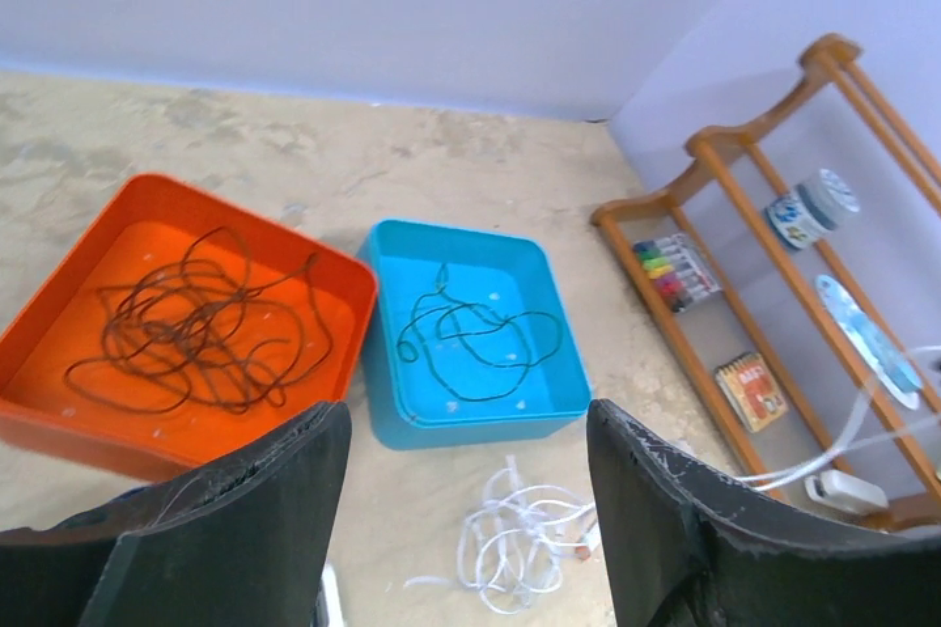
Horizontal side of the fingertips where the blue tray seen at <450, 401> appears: left
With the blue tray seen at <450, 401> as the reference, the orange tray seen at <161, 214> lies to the left in the picture.
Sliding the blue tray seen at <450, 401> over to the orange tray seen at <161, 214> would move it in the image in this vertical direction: up.
